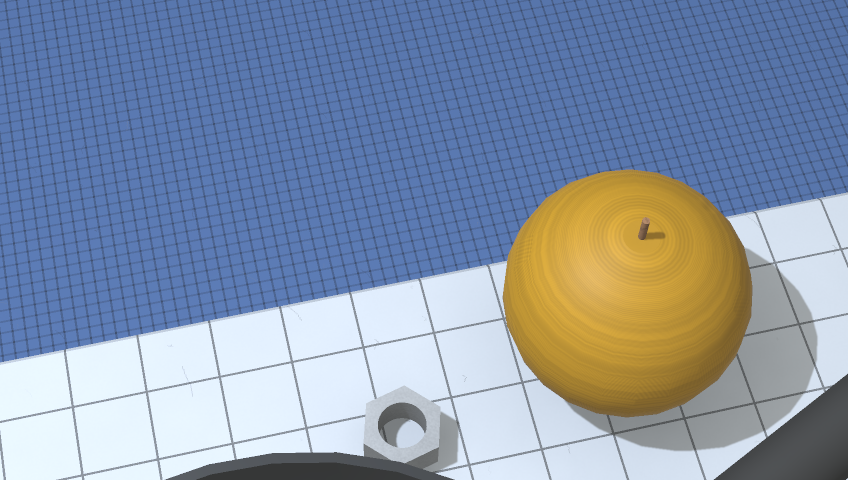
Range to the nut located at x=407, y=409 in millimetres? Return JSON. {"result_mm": 567}
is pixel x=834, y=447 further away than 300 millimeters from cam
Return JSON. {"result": true}
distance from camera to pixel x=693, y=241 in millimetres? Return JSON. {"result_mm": 525}
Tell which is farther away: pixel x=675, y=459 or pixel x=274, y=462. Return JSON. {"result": "pixel x=675, y=459"}
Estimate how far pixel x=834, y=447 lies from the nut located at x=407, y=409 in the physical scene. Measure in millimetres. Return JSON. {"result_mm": 175}
